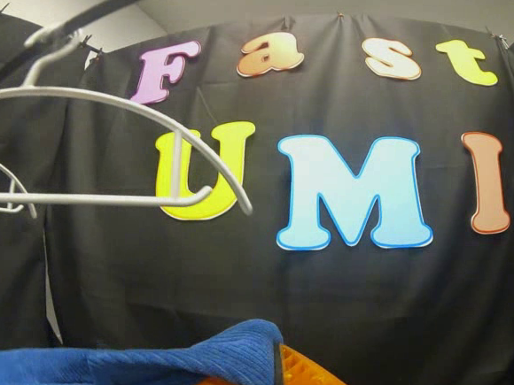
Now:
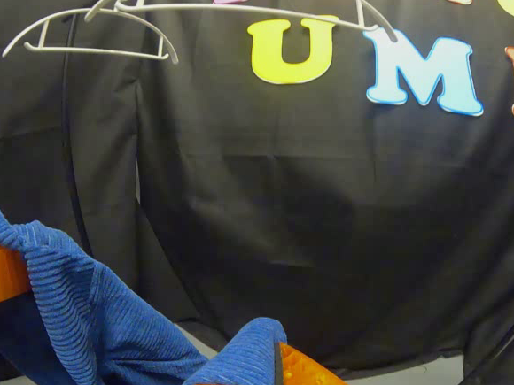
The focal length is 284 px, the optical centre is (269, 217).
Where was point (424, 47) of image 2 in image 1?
[356, 157]
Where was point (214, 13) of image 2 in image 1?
[126, 120]
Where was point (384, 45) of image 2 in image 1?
[303, 163]
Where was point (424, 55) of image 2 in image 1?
[356, 170]
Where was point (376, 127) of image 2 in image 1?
[290, 281]
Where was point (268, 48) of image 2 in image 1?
[173, 170]
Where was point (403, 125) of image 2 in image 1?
[326, 273]
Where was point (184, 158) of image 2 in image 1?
[88, 296]
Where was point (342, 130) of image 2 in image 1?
[249, 282]
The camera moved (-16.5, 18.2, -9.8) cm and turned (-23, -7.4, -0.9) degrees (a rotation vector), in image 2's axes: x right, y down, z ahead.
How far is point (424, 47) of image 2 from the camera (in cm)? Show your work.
Same point in image 1: (356, 157)
Lens distortion: too large to triangulate
Estimated depth ~ 59.2 cm
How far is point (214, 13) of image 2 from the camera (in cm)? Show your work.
Same point in image 1: (126, 120)
Lens distortion: too large to triangulate
Estimated depth ~ 77.6 cm
